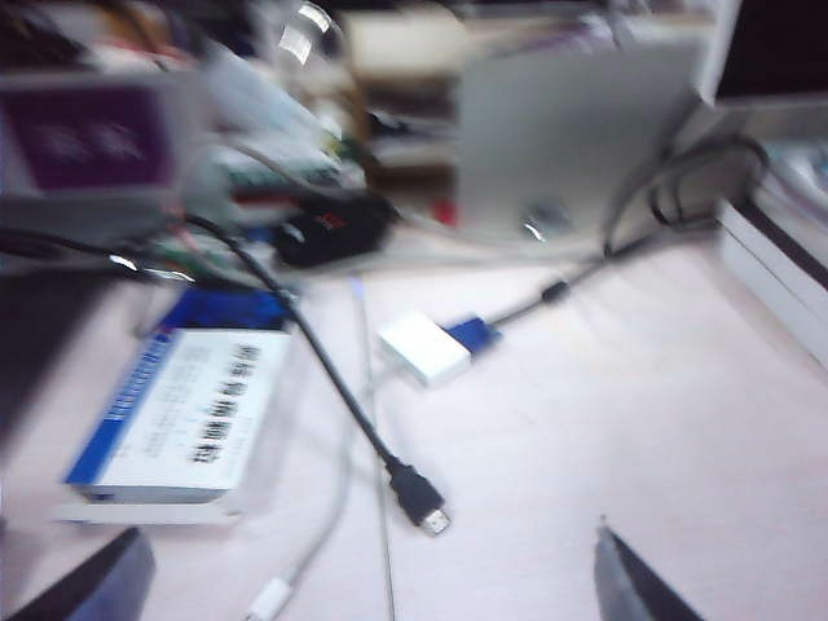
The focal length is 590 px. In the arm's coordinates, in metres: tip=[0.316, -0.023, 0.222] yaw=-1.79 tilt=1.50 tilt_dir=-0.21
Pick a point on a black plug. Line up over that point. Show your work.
Black plug: pixel (422, 497)
Where the gripper would land: below the image
Gap right in the image ~ -0.004 m
Gap up in the image ~ 0.159 m
Image right, in the arm's axes = (cos(yaw), sin(yaw)) = (cos(-1.79), sin(-1.79)) = (-0.217, -0.976)
Image up, in the arm's axes = (-sin(yaw), cos(yaw)) = (0.976, -0.217)
Move = gap right * image right + gap up * image up = -0.004 * (-0.217, -0.976) + 0.159 * (0.976, -0.217) = (0.156, -0.031) m
New position = tip + move = (0.316, -0.023) + (0.156, -0.031) = (0.472, -0.054) m
Distance to move = sqrt(0.156**2 + (-0.031)**2) = 0.159 m
Already lined up (within 0.02 m)? 0.159 >= 0.02, so no
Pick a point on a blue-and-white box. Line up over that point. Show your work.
Blue-and-white box: pixel (181, 414)
Where the gripper would land: below the image
Gap right in the image ~ -0.154 m
Gap up in the image ~ 0.214 m
Image right, in the arm's axes = (cos(yaw), sin(yaw)) = (cos(-1.79), sin(-1.79)) = (-0.217, -0.976)
Image up, in the arm's axes = (-sin(yaw), cos(yaw)) = (0.976, -0.217)
Move = gap right * image right + gap up * image up = -0.154 * (-0.217, -0.976) + 0.214 * (0.976, -0.217) = (0.242, 0.104) m
New position = tip + move = (0.316, -0.023) + (0.242, 0.104) = (0.558, 0.081) m
Distance to move = sqrt(0.242**2 + 0.104**2) = 0.263 m
Already lined up (within 0.02 m)? 0.263 >= 0.02, so no
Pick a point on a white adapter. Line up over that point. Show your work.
White adapter: pixel (424, 351)
Where the gripper would land: below the image
Gap right in the image ~ -0.004 m
Gap up in the image ~ 0.280 m
Image right, in the arm's axes = (cos(yaw), sin(yaw)) = (cos(-1.79), sin(-1.79)) = (-0.217, -0.976)
Image up, in the arm's axes = (-sin(yaw), cos(yaw)) = (0.976, -0.217)
Move = gap right * image right + gap up * image up = -0.004 * (-0.217, -0.976) + 0.280 * (0.976, -0.217) = (0.274, -0.057) m
New position = tip + move = (0.316, -0.023) + (0.274, -0.057) = (0.590, -0.080) m
Distance to move = sqrt(0.274**2 + (-0.057)**2) = 0.280 m
Already lined up (within 0.02 m)? 0.280 >= 0.02, so no
